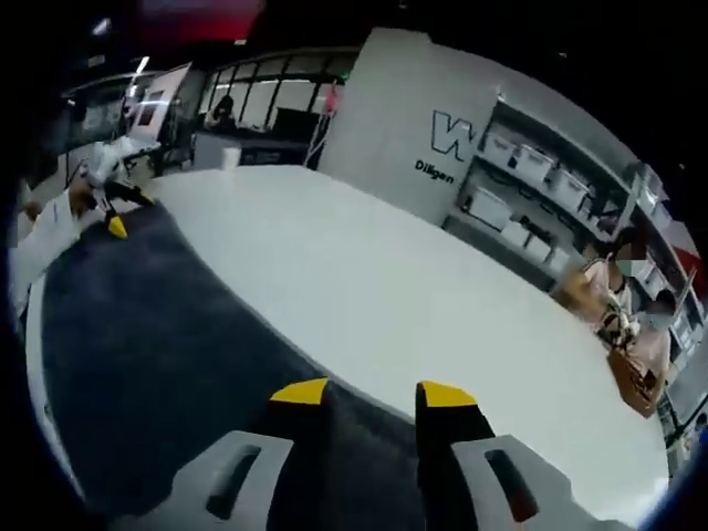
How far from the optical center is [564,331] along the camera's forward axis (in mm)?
544

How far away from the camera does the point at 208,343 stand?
0.198 m

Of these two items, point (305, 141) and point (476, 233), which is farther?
point (305, 141)

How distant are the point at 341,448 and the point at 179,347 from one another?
188mm

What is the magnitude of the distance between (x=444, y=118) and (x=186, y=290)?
2.732m

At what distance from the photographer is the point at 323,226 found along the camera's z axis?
534 millimetres

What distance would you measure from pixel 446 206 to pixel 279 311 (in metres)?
2.491

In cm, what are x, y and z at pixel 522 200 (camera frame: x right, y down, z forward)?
(165.0, -79.6, 200.0)

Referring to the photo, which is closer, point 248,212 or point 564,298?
point 248,212

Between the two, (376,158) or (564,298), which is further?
(376,158)

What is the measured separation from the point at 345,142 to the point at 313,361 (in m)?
2.879

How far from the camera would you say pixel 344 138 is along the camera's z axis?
8.255 feet

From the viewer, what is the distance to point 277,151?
7.291 feet

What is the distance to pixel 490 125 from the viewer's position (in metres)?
1.813

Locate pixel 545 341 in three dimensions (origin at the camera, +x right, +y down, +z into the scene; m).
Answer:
(0.450, 0.166, 0.447)

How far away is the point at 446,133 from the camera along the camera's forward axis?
2.113 m

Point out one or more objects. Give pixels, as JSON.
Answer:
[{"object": "towel", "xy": [155, 321]}]

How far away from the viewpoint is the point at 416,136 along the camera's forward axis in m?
2.255
